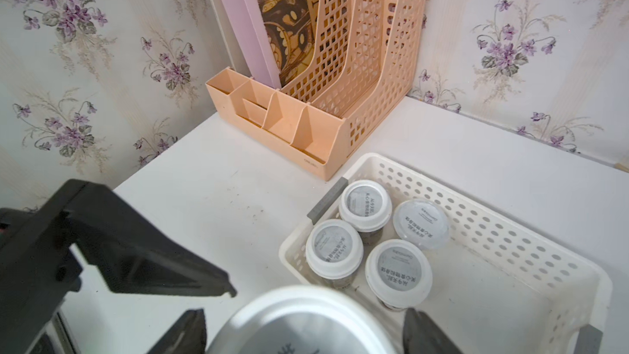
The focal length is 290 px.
Width of the yogurt cup near (x=332, y=244) please. Measure in m. A rough figure will do.
Around 0.07 m across.
i need the depth for the yogurt cup near (x=332, y=244)
Measure in m. A rough figure will do.
I'd say 0.37 m.
Quick one: the peach slatted file organizer near (x=312, y=120) or the basket near (x=517, y=301), which is farther out from the camera?
The farther one is the peach slatted file organizer.
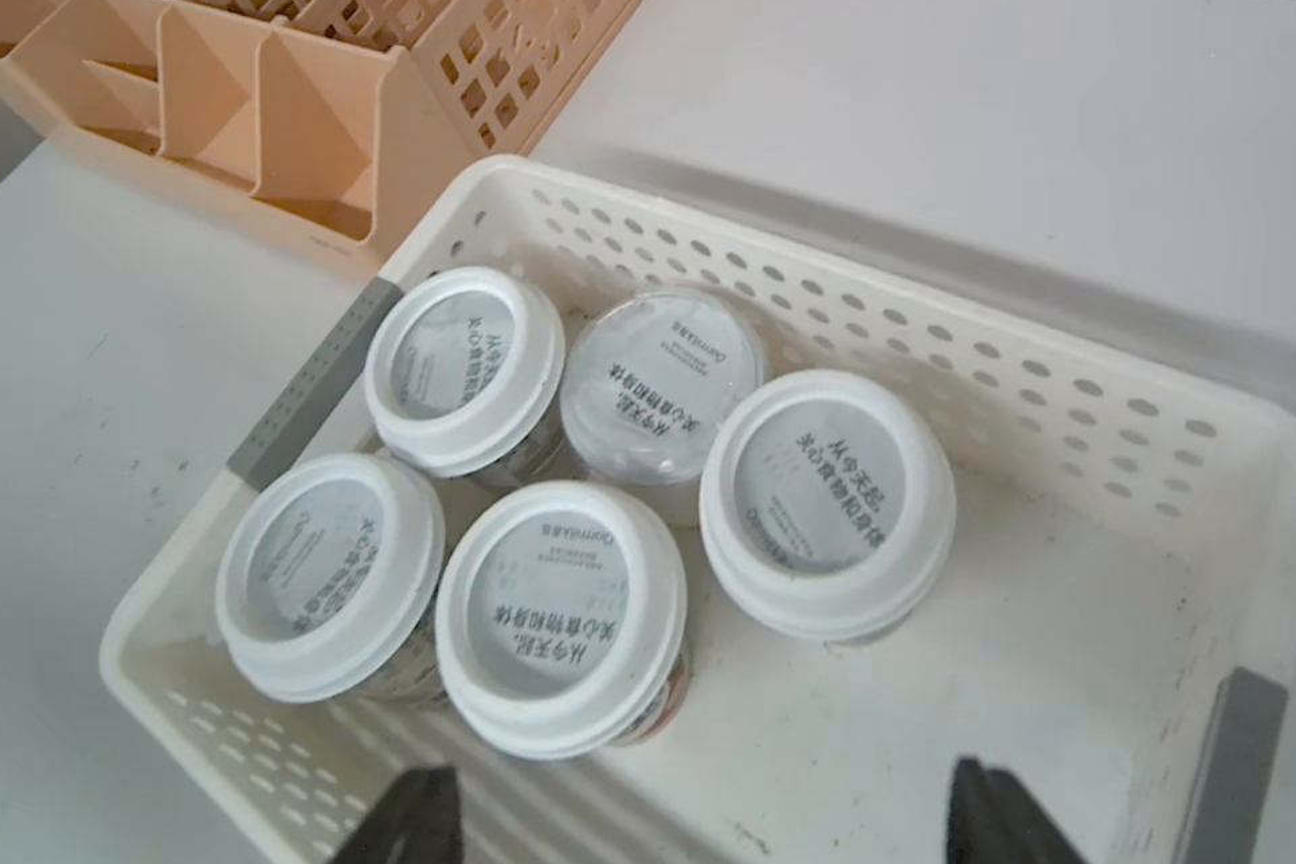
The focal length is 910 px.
i need the depth for the yogurt cup near (x=826, y=499)
Measure in m. A rough figure will do.
I'd say 0.26 m.
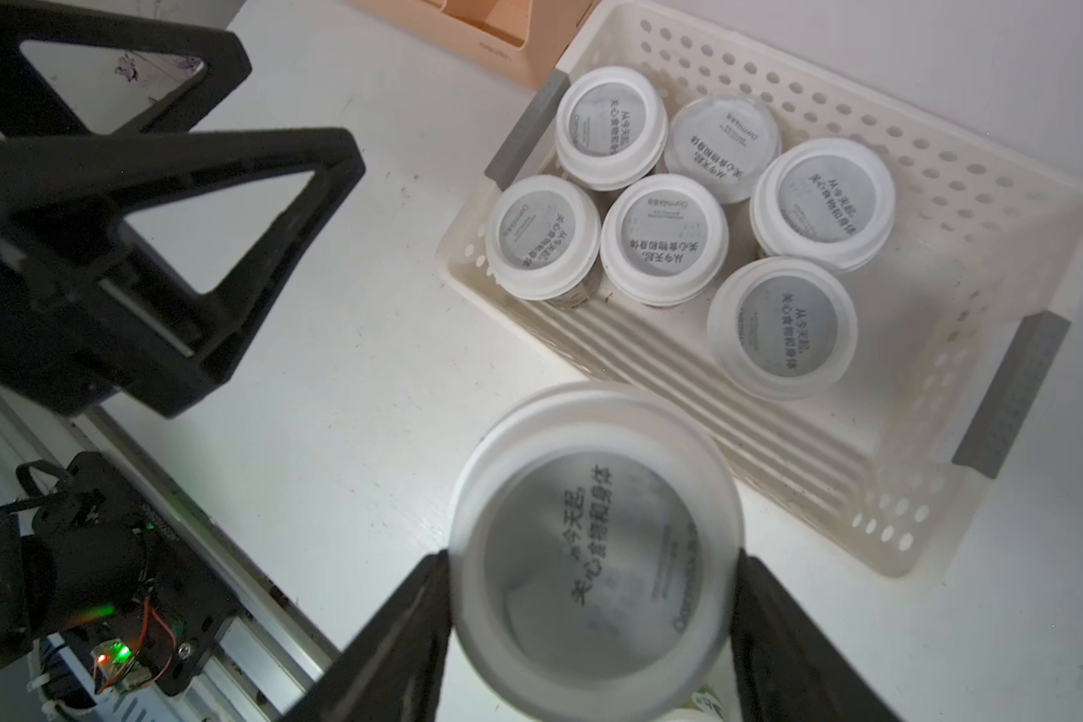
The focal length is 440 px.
i need the depth for the yogurt cup near (x=783, y=328)
Measure in m. A rough figure will do.
I'd say 0.23 m.
